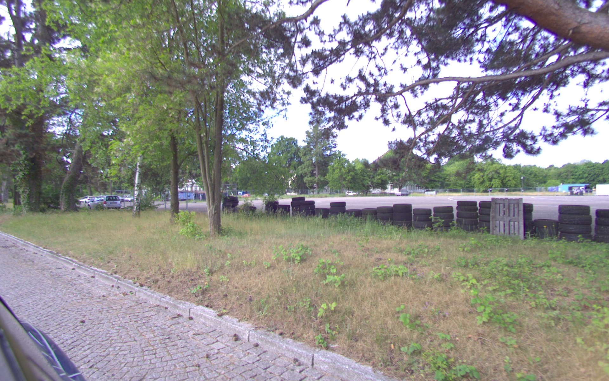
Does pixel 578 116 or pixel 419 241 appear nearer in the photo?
pixel 419 241

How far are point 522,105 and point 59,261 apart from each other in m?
12.8

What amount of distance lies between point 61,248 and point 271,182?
7.68 m

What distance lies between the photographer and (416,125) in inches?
361

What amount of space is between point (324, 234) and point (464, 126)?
4.56 meters

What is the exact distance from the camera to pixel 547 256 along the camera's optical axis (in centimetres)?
566

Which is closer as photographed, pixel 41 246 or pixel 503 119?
pixel 503 119

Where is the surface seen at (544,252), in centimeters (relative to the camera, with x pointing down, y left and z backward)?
(116, -464, -600)

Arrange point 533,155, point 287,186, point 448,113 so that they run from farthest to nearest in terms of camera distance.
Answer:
point 287,186 → point 533,155 → point 448,113

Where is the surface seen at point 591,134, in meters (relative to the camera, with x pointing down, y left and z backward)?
(-1.32, -7.23, -7.85)

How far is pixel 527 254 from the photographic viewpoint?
5.79 meters

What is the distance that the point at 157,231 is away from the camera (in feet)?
33.5

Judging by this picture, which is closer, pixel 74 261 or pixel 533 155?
pixel 74 261

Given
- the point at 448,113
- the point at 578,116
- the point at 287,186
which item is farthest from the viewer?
the point at 287,186

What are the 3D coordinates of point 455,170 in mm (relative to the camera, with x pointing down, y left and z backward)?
(-462, -3906, -7967)

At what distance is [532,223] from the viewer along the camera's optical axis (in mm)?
8839

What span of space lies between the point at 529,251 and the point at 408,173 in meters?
3.46

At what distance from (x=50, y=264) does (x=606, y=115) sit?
42.6 feet

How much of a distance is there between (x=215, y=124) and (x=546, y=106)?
9.69 metres

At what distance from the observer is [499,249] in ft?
21.2

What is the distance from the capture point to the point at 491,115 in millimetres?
7765

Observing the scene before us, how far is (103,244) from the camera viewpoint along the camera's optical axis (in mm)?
8137

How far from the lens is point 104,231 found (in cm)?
1025
